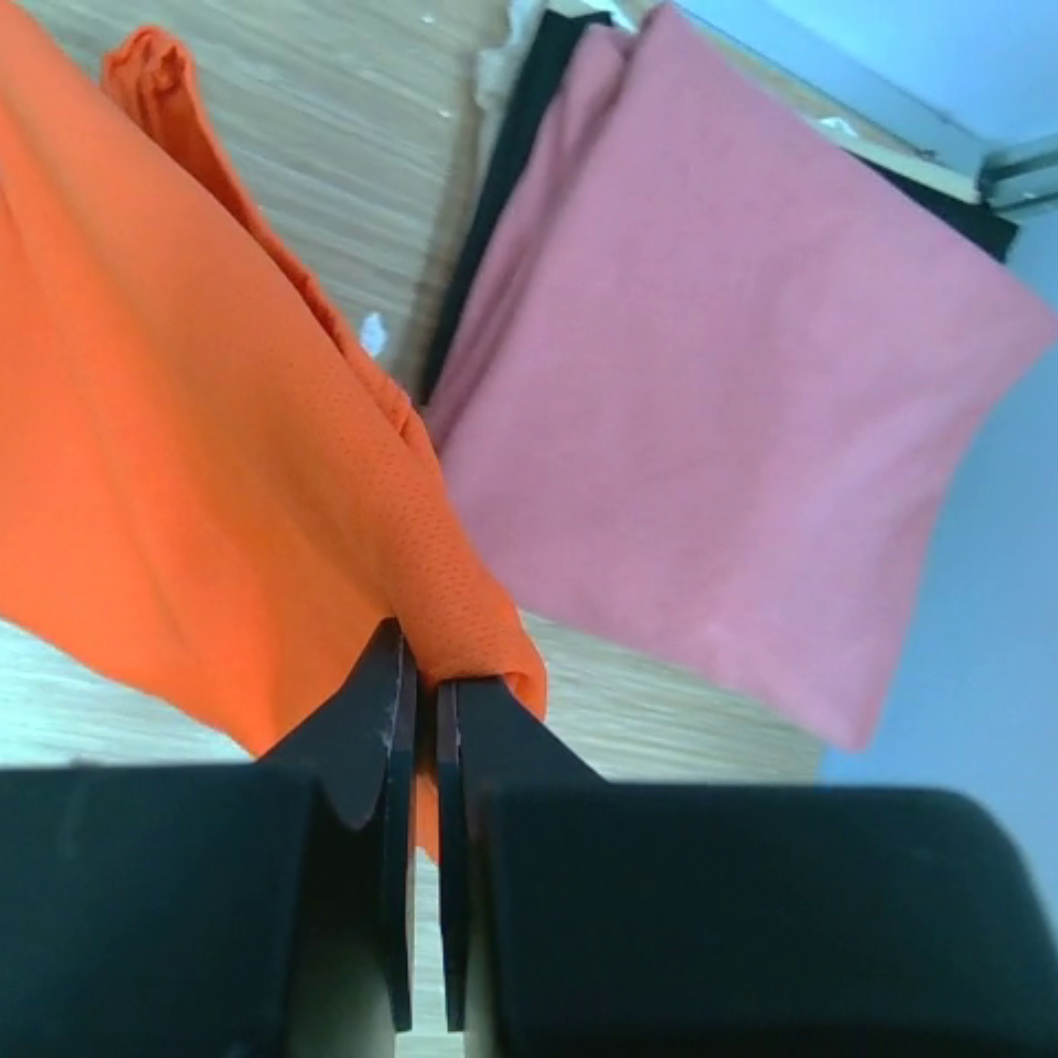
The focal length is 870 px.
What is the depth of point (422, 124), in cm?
35.0
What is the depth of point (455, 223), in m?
0.359
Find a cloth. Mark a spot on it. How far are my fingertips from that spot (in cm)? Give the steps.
Where the fingertips would meet: at (430, 632), depth ≈ 14.9 cm
Cloth: at (730, 362), depth ≈ 33.0 cm
Forward = object depth − fingertip depth = 33.0 − 14.9 = 18.1 cm
Right of the fingertips ≈ 11.2 cm
Down from the fingertips ≈ -8.1 cm
Total distance = √(forward² + right² + down²) = √(18.1² + 11.2² + (-8.1)²) = 22.8 cm
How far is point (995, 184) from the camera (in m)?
0.477
